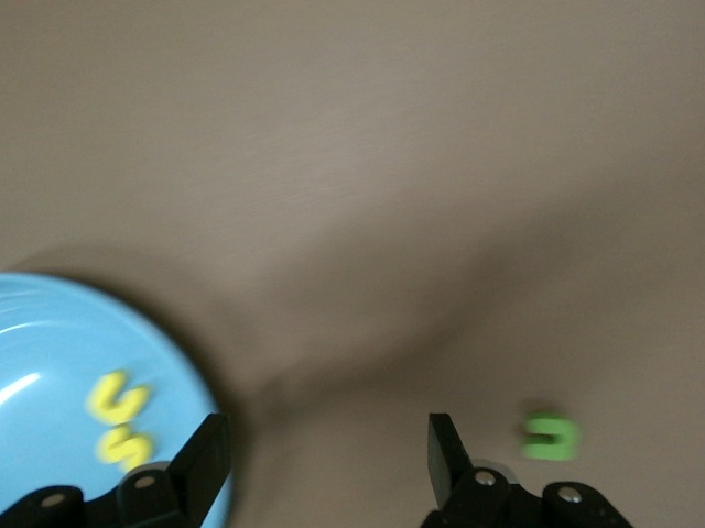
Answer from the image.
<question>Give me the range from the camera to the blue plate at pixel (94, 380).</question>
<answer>Around 0.224m</answer>
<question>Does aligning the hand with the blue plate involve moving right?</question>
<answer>No</answer>
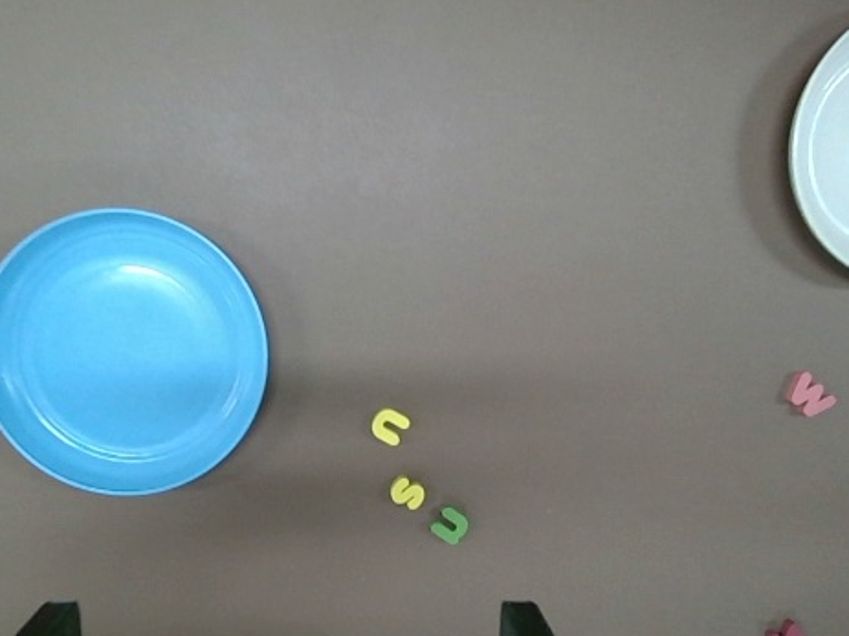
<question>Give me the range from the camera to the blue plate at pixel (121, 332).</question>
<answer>Around 0.500m</answer>
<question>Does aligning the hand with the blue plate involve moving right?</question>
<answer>No</answer>
